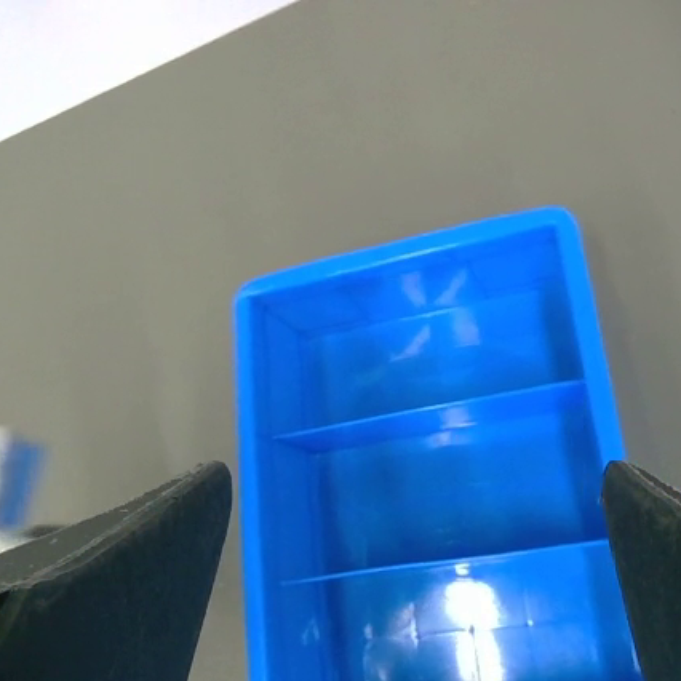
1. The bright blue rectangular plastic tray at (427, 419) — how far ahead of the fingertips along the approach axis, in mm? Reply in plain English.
In the pointing direction, the distance still to close between the jaws and the bright blue rectangular plastic tray at (427, 419) is 141 millimeters.
